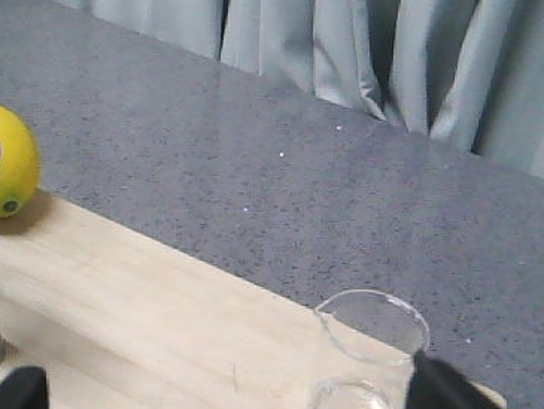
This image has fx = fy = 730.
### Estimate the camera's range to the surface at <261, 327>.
It's 408 mm away.

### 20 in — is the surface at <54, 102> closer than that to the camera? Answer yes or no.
no

